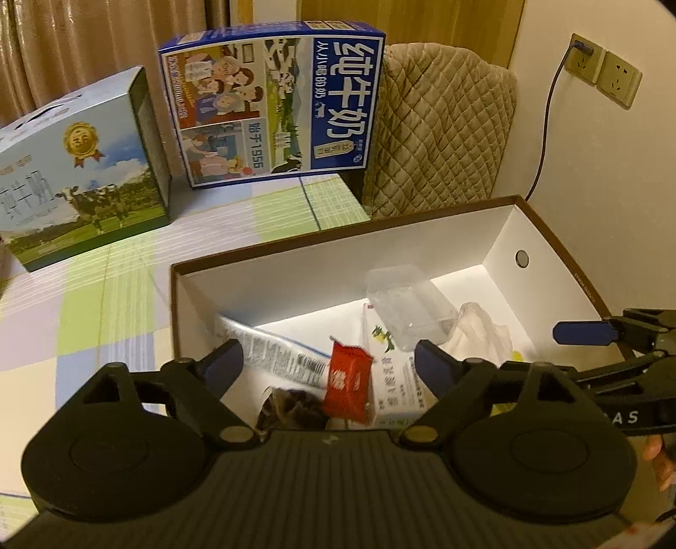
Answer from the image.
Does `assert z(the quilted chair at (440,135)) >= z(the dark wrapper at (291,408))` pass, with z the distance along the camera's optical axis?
Yes
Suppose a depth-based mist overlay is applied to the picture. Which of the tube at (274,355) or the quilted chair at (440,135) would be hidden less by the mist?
The tube
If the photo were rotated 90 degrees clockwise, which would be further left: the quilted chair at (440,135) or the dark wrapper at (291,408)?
The dark wrapper
